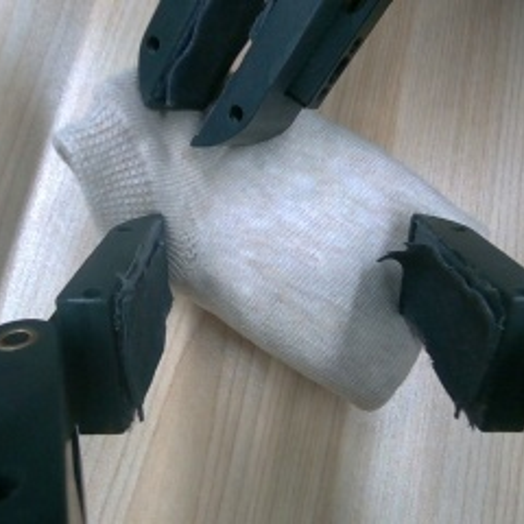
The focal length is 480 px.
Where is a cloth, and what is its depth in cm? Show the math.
Location: (293, 252)
Edge pixels: (94, 98), (395, 299)
Apparent span = sqrt((395 - 94)^2 + (299 - 98)^2) = 362 px
Real span ≈ 7.5 cm
Distance from the camera = focal length * real span / apparent span = 480 * 7.5 / 362 = 9.9 cm
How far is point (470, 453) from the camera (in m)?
0.122
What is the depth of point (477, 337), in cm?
7.4
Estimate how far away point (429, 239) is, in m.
0.087
